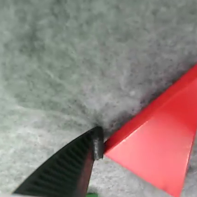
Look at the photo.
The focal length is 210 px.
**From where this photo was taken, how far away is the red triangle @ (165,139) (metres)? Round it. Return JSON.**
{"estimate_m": 0.10}

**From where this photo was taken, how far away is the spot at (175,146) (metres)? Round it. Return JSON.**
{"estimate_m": 0.11}

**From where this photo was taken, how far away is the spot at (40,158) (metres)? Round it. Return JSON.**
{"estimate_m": 0.13}

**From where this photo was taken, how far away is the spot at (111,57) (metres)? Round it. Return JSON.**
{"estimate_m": 0.09}

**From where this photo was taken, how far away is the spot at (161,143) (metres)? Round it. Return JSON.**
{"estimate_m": 0.11}

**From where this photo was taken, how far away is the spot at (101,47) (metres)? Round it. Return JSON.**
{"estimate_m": 0.09}

